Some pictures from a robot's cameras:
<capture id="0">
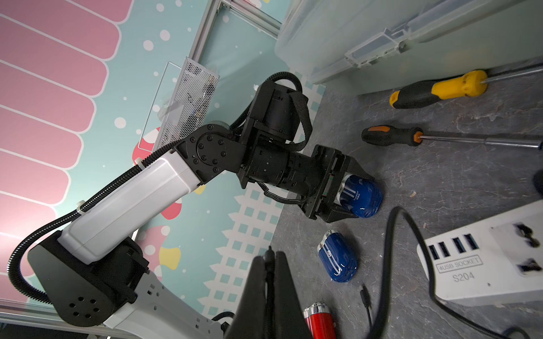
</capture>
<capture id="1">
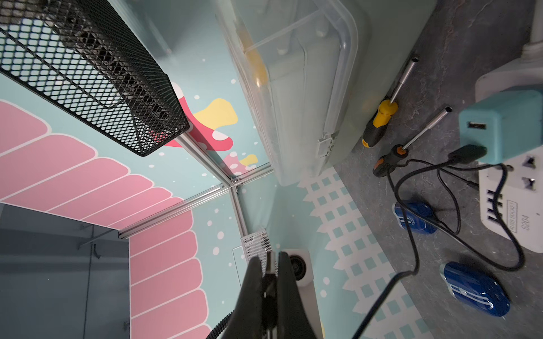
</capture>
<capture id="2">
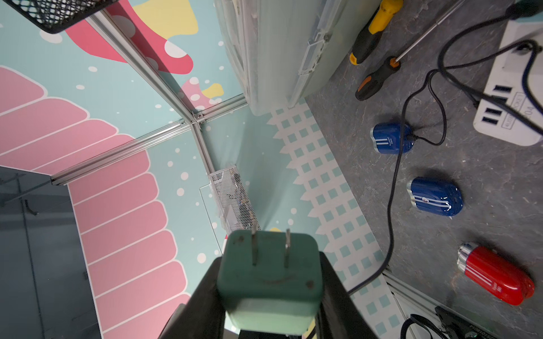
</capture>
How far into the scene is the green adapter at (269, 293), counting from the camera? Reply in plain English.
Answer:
Approximately 6.9cm.
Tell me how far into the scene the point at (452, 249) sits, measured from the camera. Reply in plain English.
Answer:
The depth is 34.1cm.
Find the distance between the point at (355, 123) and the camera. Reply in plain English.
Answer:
I'd estimate 46.7cm.
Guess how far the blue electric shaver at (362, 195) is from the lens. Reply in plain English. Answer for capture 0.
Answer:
Roughly 28.7cm from the viewpoint.
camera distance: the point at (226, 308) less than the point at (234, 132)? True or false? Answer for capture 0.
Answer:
false
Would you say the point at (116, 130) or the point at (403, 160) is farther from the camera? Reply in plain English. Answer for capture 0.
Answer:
That's the point at (116, 130).
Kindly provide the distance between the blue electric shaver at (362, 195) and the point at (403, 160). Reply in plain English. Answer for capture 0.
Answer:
Straight line: 7.6cm.
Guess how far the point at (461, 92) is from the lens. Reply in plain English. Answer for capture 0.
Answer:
It's 22.1cm away.
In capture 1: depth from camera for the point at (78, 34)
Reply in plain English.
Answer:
Roughly 17.1cm from the viewpoint.
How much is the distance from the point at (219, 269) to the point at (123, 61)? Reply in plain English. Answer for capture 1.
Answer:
approx 72.5cm
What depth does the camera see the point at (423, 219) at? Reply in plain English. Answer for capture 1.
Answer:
Approximately 31.2cm.
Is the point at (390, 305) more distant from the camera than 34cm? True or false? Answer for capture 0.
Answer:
false
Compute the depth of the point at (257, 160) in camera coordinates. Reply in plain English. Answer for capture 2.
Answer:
It's 73.6cm away.
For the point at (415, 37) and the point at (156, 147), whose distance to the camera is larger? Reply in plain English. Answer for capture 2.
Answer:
the point at (156, 147)
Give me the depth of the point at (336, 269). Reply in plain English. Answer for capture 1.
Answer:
It's about 66.4cm away.
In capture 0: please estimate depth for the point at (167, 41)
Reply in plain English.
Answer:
58.5cm.
